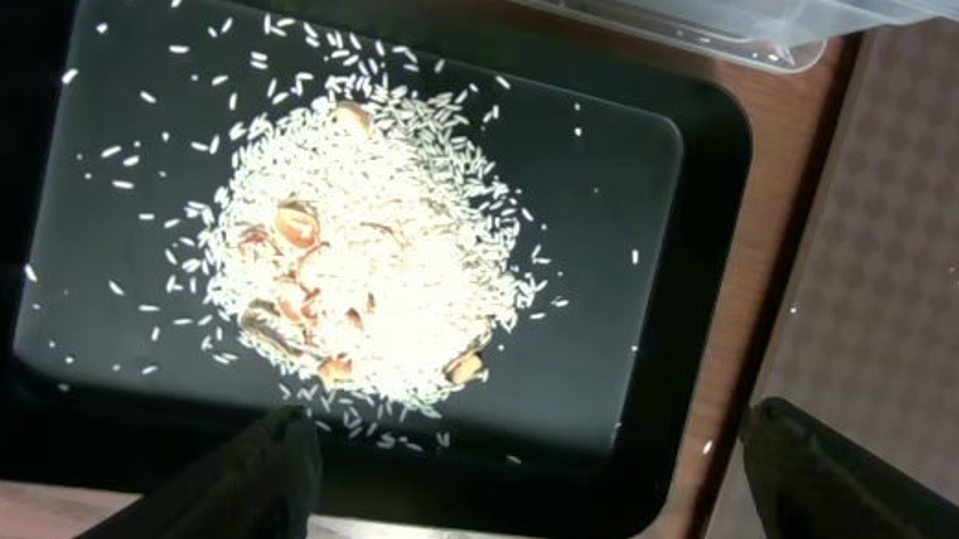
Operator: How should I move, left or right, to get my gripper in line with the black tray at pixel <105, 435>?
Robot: Left
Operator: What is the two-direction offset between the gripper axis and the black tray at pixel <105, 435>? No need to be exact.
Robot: Left by 16 cm and down by 10 cm
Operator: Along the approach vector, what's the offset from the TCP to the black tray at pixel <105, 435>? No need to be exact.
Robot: About 10 cm
